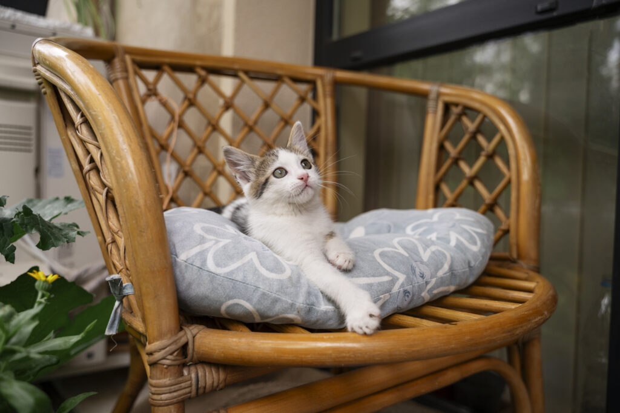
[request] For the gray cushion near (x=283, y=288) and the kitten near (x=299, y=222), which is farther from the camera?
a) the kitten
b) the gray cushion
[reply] a
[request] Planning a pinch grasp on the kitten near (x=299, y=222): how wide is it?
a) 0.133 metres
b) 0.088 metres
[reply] b
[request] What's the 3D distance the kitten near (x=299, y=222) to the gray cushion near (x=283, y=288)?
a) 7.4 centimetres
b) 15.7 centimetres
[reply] b
